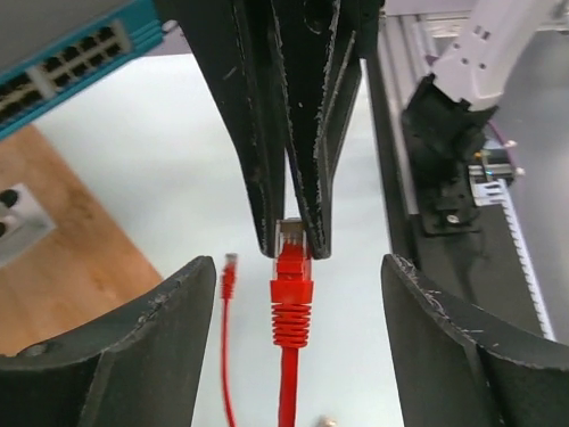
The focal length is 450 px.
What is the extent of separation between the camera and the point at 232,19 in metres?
0.12

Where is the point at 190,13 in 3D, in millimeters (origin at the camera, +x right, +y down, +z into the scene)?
(-25, -53, 118)

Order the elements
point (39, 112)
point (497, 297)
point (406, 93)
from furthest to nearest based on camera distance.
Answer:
point (406, 93)
point (497, 297)
point (39, 112)

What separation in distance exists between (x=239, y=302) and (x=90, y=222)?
0.720 ft

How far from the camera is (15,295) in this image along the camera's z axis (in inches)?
20.65

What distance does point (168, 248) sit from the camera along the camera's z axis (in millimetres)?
551

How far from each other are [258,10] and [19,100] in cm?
24.7

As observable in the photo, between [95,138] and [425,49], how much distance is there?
51.8cm

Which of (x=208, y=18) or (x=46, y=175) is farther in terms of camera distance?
(x=46, y=175)

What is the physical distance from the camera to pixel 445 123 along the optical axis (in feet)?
1.49

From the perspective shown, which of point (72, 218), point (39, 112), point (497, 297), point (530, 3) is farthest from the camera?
point (72, 218)

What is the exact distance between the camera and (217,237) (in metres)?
0.56

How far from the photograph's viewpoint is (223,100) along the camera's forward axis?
0.13m

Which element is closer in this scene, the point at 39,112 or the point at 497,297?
the point at 39,112

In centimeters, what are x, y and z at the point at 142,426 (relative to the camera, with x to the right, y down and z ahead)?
(-2.7, 4.1, 8.6)

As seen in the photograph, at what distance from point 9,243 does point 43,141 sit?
163mm

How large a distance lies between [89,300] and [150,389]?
0.47m

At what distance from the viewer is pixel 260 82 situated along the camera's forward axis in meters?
0.13

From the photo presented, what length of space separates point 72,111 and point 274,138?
644 mm

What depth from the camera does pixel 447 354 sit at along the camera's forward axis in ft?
0.27

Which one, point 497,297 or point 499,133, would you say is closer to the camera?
point 497,297

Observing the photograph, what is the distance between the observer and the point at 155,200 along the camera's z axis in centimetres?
58.8

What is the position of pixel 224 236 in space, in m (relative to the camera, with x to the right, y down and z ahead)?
(-0.074, 0.028, 0.555)
